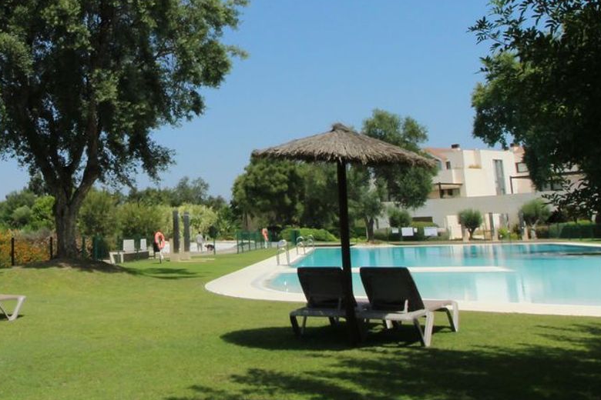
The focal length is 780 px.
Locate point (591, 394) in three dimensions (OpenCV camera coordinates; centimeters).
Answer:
(243, 166, 761)

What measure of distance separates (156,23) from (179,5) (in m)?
1.00

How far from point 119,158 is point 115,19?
17.2 ft

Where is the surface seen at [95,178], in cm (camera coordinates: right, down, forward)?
(-666, -69, 2441)

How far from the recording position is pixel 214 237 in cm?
5960

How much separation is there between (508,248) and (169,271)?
25.6 meters

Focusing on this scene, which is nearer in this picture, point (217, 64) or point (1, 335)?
point (1, 335)

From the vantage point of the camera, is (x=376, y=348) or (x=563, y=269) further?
(x=563, y=269)

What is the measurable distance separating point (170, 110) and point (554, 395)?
18.7 meters

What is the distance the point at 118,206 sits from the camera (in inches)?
1809

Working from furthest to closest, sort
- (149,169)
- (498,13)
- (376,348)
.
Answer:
(149,169), (376,348), (498,13)

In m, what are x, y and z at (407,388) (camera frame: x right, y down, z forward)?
(0.92, 1.74, 7.80)

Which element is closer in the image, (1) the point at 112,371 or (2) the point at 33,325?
(1) the point at 112,371

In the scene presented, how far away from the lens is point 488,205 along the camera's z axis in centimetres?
7187

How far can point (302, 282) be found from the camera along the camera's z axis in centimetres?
1099

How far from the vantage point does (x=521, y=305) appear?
15848 mm

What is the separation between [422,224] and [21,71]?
56017 millimetres

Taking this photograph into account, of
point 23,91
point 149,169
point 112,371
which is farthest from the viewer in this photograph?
point 149,169

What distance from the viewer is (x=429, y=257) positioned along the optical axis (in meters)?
38.9

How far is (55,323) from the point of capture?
41.7 ft

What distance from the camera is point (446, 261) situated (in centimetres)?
3488

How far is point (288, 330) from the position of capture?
12.1m

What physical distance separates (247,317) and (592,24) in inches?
339
